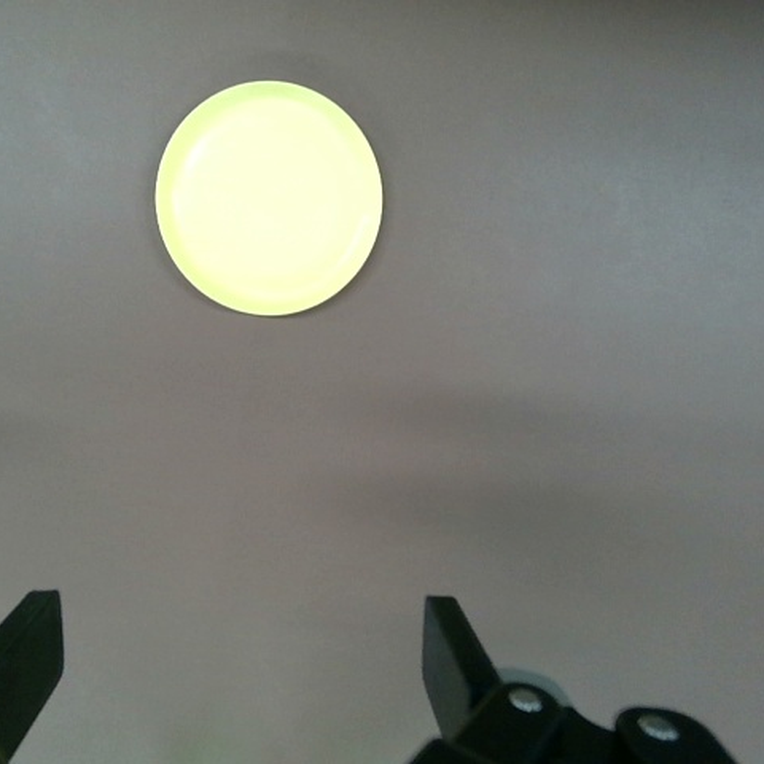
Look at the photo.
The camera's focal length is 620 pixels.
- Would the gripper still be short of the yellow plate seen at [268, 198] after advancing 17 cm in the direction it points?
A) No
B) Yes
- B)
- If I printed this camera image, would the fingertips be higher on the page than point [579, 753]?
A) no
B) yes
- B)
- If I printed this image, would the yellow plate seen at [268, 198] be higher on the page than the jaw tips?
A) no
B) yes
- B)
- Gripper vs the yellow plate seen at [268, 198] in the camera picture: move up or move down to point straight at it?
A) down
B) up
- B)
